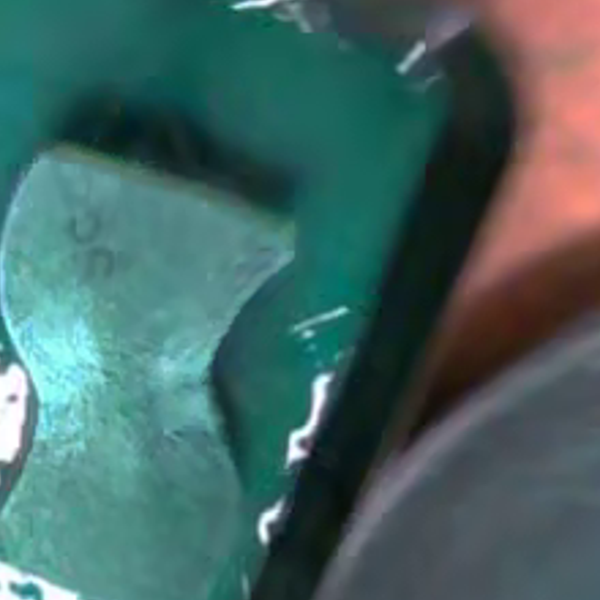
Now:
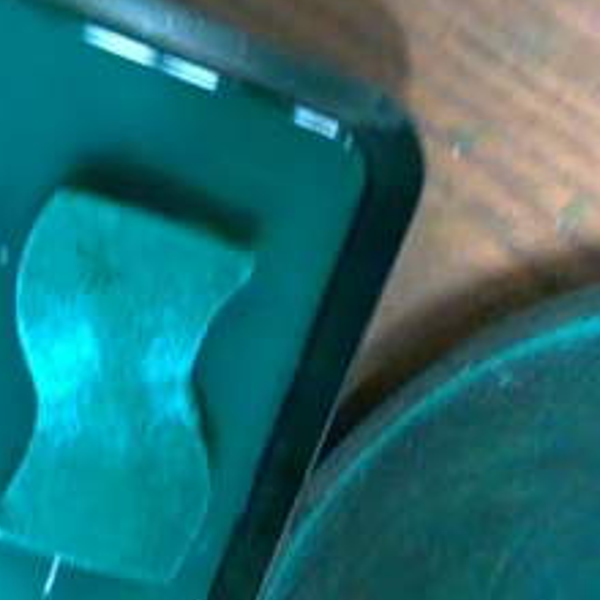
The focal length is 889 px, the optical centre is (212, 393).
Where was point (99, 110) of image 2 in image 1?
[95, 36]
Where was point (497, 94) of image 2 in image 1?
out of view
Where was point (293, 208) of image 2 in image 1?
[344, 158]
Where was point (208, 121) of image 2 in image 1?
[233, 50]
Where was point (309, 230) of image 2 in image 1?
[364, 185]
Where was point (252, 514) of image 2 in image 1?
[291, 526]
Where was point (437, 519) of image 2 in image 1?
[511, 526]
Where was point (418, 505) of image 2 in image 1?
[489, 511]
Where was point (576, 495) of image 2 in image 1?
out of view
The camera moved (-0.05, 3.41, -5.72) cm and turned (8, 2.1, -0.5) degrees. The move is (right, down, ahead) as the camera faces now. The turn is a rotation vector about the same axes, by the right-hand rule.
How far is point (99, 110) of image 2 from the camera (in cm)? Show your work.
Same point in image 1: (95, 36)
Lens distortion: small
Without the rotation = (95, 36) rotated by (-8, -2.1, 0.5) degrees = (70, 171)
Shift in y = 171 - 110 = 61 px
Pixels from centre = 171 - 393 = -222 px
Depth = (focal length * move down - pixels from centre * move ahead) / shift = (889 * 3.41 - (-222) * (-5.72)) / 61 = (3031.49 - 1269.84) / 61 = 1761.65 / 61 = 28.9 cm
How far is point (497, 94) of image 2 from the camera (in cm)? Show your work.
Same point in image 1: out of view, so can't triangulate
Estimated depth: about 31.0 cm
